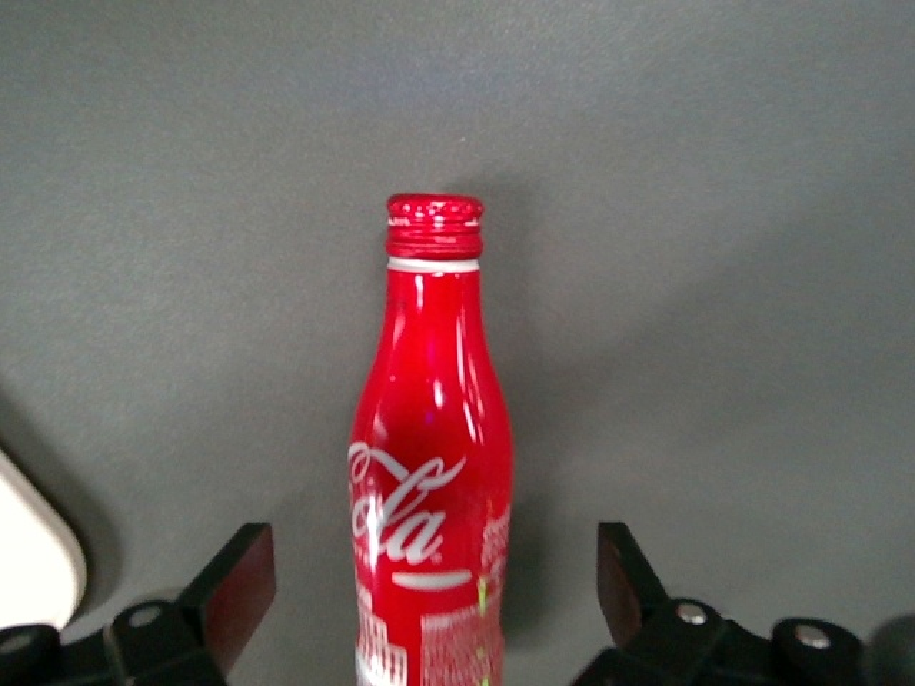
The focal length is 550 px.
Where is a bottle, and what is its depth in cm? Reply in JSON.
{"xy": [431, 446], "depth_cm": 14.4}
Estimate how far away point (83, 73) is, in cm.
16.6
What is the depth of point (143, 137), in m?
0.17
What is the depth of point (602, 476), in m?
0.20
